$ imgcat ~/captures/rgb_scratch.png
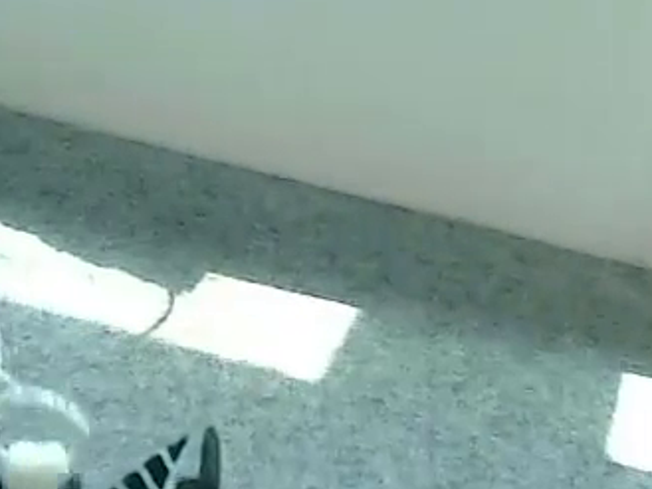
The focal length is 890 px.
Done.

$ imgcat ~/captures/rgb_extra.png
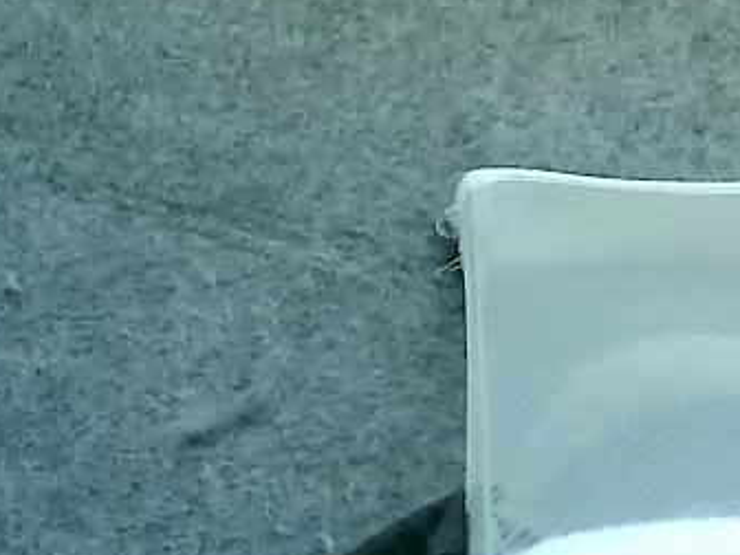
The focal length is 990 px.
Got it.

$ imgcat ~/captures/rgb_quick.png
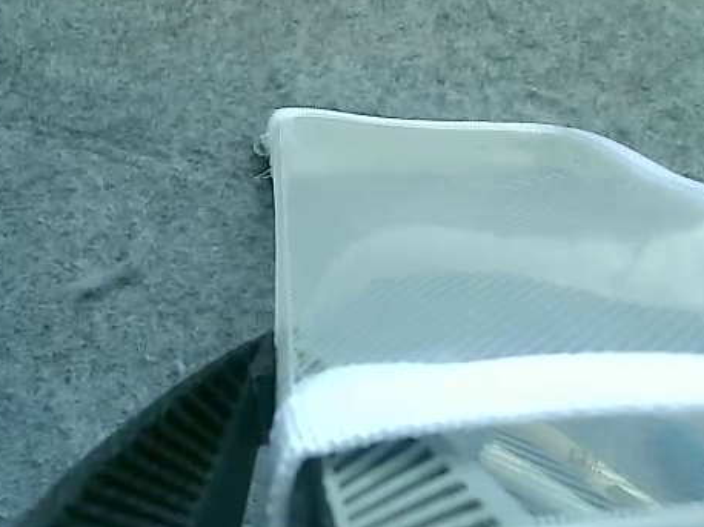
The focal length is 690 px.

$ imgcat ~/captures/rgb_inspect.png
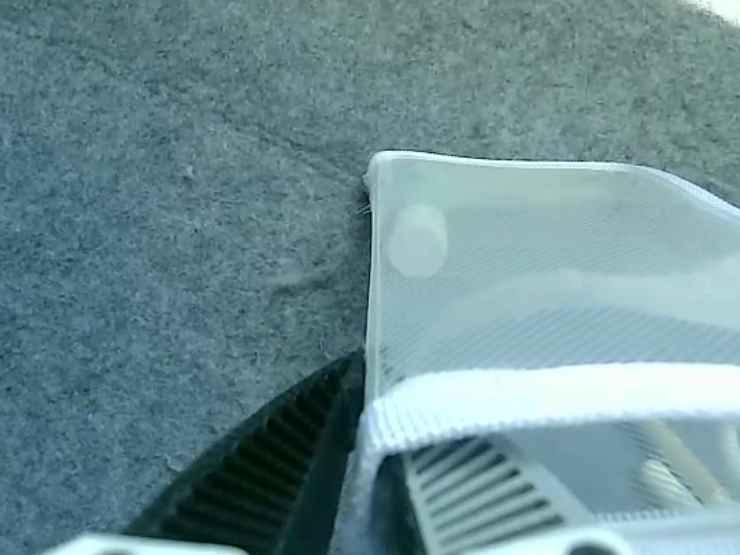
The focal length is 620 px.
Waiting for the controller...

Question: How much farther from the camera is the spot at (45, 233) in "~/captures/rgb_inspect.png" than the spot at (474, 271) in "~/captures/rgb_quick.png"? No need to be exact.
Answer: 4 cm

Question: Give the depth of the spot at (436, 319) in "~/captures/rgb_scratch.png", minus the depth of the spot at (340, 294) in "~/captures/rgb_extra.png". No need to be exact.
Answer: 15 cm

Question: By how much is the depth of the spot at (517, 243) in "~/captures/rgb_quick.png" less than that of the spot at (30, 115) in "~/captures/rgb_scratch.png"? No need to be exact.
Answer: 24 cm

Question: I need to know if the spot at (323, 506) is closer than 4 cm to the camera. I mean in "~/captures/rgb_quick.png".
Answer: No

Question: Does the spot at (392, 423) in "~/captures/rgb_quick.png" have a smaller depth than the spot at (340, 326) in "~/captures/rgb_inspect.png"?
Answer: Yes

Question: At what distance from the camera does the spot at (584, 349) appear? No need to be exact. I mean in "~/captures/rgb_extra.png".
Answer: Around 26 cm

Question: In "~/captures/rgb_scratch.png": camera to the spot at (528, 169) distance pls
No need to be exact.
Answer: Around 51 cm

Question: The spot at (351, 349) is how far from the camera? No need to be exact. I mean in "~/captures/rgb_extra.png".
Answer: Around 29 cm

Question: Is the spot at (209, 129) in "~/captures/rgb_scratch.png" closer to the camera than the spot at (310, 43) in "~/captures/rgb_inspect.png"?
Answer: No

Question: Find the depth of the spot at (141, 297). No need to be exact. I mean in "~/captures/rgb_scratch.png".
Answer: Around 41 cm

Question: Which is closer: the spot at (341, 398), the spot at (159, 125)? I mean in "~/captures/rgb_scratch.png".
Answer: The spot at (341, 398)

